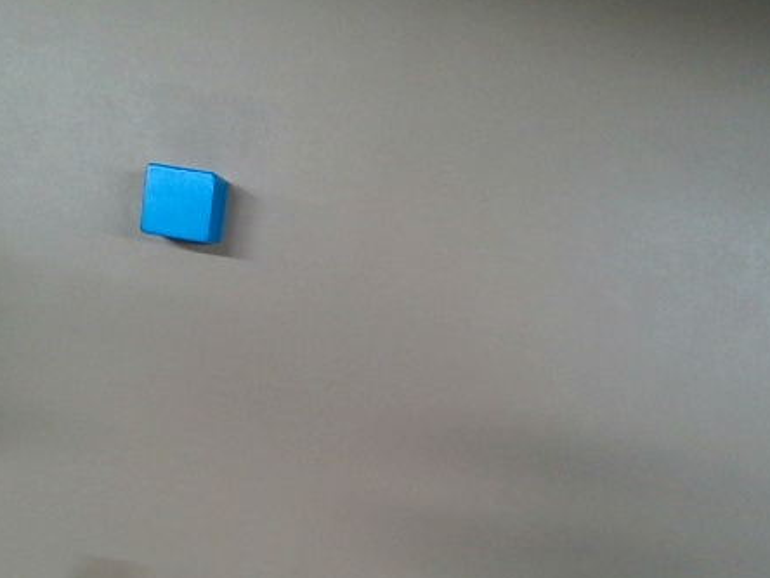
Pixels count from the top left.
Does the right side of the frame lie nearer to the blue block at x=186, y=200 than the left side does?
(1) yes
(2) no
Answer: 2
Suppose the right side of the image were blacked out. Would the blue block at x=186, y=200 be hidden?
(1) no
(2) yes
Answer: 1
